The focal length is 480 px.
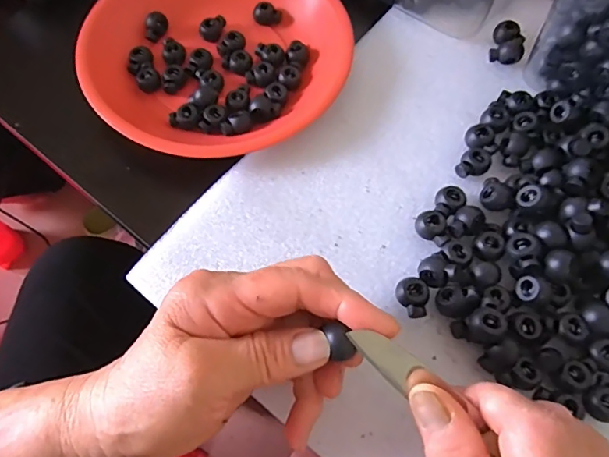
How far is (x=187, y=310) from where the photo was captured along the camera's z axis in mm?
208

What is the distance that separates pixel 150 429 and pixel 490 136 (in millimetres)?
266

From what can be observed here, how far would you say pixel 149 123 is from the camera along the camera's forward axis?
0.334 meters

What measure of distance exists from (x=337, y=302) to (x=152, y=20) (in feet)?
0.901

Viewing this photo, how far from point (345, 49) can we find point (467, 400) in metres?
0.242

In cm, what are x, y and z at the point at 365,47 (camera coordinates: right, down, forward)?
(4.5, -13.7, 36.9)

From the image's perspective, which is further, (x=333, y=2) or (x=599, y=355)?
(x=333, y=2)

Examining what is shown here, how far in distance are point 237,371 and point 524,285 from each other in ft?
0.556

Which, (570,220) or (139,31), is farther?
(139,31)

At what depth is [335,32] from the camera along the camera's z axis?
35.6 centimetres

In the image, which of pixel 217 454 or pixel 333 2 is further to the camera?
pixel 217 454

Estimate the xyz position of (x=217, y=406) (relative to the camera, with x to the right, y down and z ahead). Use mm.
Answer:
(-38, 76, 206)

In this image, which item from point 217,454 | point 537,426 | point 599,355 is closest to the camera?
point 537,426

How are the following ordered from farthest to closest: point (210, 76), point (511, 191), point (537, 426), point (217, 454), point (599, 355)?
point (217, 454), point (210, 76), point (511, 191), point (599, 355), point (537, 426)

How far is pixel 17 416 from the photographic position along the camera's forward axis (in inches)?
9.01

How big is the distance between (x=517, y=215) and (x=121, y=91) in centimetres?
27.8

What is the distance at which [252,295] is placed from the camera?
0.701 ft

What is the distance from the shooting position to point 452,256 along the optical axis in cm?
29.1

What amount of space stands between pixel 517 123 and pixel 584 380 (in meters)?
0.161

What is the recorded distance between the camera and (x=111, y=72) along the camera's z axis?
340 mm

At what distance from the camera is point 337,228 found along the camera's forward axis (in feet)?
1.002

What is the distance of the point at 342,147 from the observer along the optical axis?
1.079 feet

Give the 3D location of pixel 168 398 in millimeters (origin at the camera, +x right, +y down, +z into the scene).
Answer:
(-57, 70, 197)
